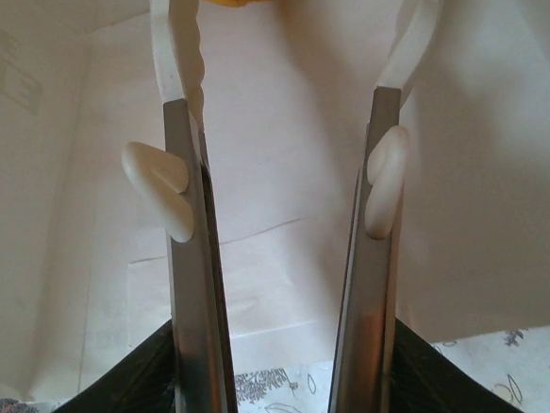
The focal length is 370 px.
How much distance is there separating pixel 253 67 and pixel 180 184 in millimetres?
132

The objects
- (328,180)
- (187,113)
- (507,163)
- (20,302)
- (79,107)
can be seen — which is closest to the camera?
(187,113)

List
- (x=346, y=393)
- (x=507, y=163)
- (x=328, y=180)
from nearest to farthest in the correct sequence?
(x=346, y=393) → (x=507, y=163) → (x=328, y=180)

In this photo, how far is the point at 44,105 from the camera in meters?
0.214

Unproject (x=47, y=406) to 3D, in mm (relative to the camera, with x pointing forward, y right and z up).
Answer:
(238, -150, -132)

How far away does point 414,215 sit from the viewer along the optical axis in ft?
0.514

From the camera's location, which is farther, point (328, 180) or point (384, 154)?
point (328, 180)

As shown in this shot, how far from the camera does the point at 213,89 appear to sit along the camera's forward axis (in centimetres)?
20.7

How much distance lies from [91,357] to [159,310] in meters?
0.052

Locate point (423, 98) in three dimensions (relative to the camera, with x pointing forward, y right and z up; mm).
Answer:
(161, 65, 47)

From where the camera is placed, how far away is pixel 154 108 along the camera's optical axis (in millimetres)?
217

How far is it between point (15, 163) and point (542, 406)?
26.8 centimetres

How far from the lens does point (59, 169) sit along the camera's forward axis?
0.738 ft

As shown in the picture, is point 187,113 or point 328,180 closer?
point 187,113

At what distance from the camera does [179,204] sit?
82 millimetres

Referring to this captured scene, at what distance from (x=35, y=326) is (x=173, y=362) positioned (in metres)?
0.192

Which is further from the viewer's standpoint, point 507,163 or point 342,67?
point 342,67

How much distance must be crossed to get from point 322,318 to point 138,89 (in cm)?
17.0

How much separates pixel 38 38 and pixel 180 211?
19.6 cm

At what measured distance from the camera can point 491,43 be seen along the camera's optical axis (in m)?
0.152

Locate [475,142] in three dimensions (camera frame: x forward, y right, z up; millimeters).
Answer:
(151, 82, 26)

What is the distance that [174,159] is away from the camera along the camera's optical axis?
88 mm

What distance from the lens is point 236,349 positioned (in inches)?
7.28
